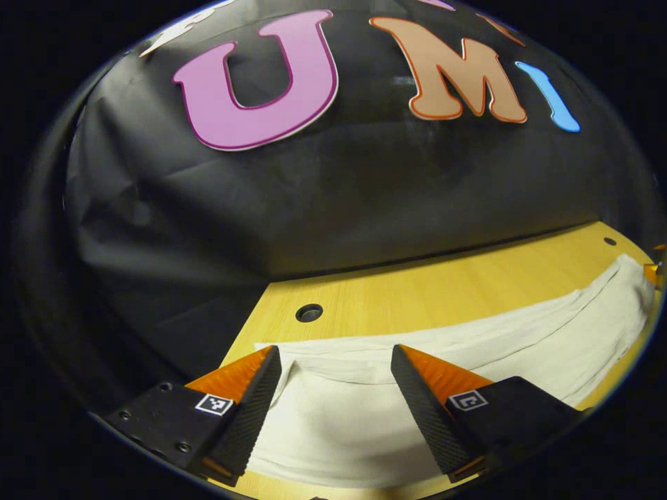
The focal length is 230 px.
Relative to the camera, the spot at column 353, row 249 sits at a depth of 436 mm.
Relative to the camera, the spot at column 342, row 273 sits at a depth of 486 mm.
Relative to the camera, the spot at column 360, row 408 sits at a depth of 188 mm.
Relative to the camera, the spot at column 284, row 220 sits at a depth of 394 mm.
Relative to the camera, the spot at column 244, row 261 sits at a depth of 448 mm.
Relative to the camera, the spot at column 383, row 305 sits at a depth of 366 mm.
